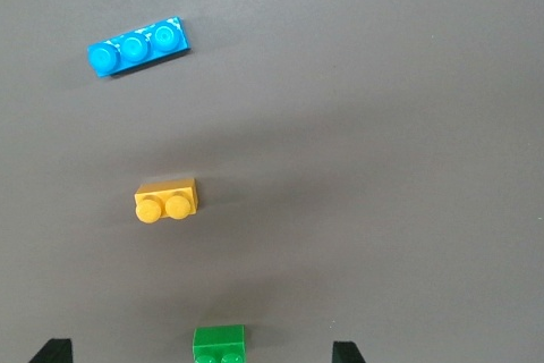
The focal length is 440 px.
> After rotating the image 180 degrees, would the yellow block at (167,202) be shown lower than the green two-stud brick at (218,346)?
yes
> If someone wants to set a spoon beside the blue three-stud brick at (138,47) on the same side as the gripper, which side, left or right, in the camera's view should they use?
right
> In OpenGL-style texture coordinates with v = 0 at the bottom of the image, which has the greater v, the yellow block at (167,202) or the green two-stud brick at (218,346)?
the yellow block
